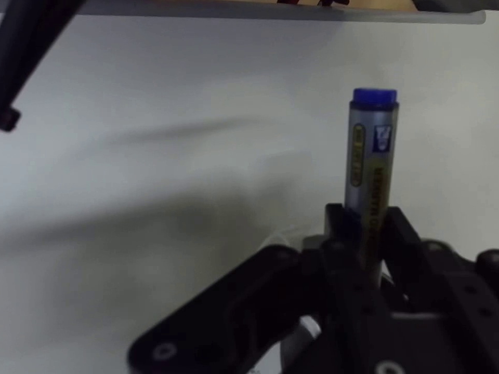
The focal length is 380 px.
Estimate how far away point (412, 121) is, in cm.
43.8
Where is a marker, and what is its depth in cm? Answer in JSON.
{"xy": [373, 104], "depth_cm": 14.5}
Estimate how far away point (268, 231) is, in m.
0.29
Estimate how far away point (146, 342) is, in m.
0.09
